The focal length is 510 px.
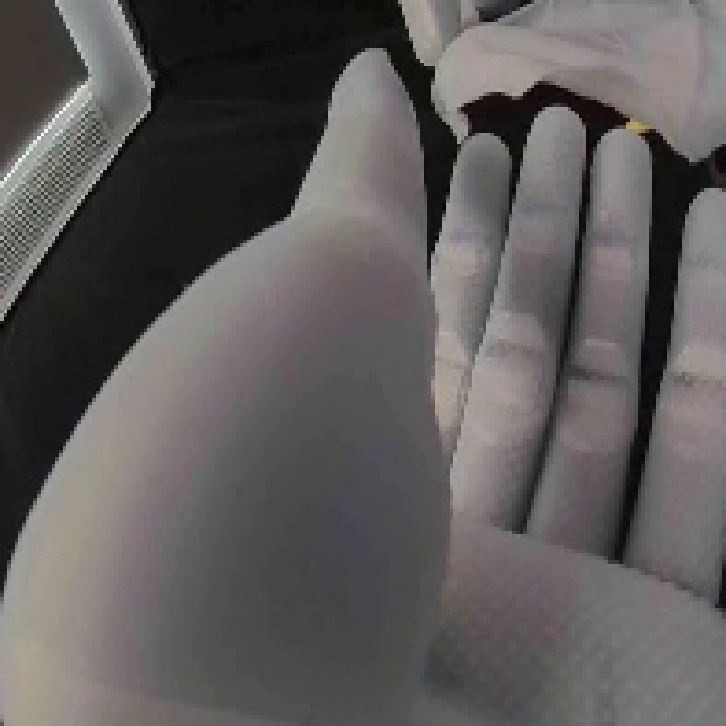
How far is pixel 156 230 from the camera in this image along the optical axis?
3.612 ft

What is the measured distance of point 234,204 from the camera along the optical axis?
1054 millimetres

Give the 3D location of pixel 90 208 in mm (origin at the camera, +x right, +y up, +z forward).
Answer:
(-765, 331, 1251)

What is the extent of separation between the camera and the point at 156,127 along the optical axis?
1375mm

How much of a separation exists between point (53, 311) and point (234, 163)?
1.739 feet

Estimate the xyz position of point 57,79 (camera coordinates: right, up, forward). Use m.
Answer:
(-0.886, 0.634, 1.182)

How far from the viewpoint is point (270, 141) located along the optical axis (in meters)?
1.135

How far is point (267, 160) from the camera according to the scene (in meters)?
1.103

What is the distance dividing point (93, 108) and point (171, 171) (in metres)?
0.387

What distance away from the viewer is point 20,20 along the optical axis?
1.037m

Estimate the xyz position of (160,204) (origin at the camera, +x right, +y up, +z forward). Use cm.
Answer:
(-50.1, 30.6, 115.0)

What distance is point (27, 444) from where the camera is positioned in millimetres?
885

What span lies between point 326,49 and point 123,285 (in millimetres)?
696

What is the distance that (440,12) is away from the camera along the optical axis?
0.134 m

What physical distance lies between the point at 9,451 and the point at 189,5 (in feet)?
3.589

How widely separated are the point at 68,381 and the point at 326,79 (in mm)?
823

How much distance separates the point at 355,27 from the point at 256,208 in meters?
0.471

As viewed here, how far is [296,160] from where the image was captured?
105.7 cm
